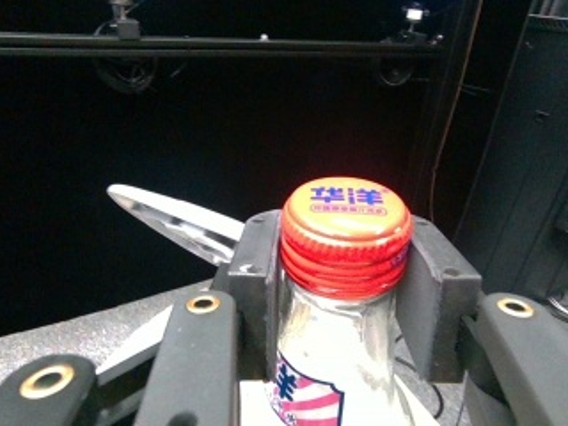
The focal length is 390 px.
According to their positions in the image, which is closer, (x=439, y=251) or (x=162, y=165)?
(x=439, y=251)

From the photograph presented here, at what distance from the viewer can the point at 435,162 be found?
4.747 feet

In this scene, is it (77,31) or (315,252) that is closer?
(315,252)

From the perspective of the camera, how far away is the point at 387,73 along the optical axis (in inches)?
50.17

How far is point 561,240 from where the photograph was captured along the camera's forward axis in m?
1.379

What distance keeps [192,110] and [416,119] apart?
0.839m

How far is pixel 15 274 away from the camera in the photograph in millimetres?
1089

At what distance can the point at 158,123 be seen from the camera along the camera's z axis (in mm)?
1035

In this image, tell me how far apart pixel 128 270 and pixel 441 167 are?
1.166 meters

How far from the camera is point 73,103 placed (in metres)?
0.928

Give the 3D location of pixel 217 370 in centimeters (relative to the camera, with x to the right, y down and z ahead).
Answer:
(-0.9, 2.2, 5.5)

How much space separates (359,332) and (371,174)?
56.63 inches

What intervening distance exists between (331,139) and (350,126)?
0.083m

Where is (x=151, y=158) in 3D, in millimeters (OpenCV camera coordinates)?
(-363, -149, 1076)

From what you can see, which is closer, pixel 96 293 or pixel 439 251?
pixel 439 251

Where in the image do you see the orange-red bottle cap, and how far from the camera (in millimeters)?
(347, 233), 77 millimeters

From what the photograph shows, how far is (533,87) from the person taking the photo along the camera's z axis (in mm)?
1164

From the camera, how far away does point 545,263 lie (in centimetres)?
141.2
